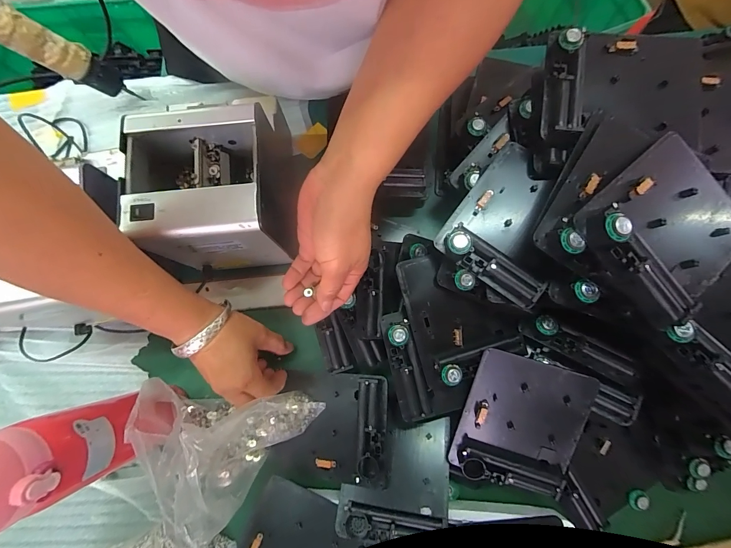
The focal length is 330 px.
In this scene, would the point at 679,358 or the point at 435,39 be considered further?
the point at 679,358

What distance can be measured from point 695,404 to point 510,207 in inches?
10.50

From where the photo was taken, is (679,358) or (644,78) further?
(644,78)

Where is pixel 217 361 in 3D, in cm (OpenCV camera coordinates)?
(-14.0, 8.3, 31.3)

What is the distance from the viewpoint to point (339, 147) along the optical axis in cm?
25.7

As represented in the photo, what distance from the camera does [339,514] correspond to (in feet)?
1.125

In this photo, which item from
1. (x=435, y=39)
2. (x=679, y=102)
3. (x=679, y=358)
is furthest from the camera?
(x=679, y=102)

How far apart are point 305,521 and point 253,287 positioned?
26.2 centimetres

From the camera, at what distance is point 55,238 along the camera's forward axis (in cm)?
20.7

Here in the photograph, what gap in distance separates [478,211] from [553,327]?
13.6cm

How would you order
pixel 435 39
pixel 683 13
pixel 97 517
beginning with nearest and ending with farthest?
pixel 435 39 < pixel 97 517 < pixel 683 13

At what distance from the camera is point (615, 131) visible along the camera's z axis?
0.928 ft

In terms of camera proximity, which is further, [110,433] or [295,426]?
[295,426]

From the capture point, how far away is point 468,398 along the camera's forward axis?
339mm

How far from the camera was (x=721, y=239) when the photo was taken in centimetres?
26.6

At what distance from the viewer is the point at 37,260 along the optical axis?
0.199 metres

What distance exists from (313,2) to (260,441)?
0.412m

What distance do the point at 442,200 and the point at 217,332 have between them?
12.14 inches

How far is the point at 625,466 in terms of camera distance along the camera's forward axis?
36.6 centimetres

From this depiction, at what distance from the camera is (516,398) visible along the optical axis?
0.330 meters

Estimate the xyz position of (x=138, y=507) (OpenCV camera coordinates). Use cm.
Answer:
(-26.4, 27.2, 38.7)

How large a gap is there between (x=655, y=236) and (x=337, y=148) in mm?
266

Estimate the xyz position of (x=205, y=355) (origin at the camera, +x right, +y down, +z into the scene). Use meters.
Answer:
(-0.150, 0.077, 0.311)
